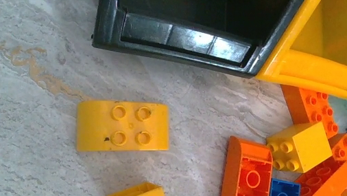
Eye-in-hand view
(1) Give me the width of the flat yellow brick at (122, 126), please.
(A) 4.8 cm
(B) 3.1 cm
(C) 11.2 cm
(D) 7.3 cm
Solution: B
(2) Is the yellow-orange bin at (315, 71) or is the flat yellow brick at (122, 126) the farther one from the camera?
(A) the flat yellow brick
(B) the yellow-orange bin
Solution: B
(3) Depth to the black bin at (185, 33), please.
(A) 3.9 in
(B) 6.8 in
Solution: B
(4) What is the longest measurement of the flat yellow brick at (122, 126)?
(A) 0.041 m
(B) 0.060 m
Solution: B
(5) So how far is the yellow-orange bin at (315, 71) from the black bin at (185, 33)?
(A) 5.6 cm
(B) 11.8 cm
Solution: B
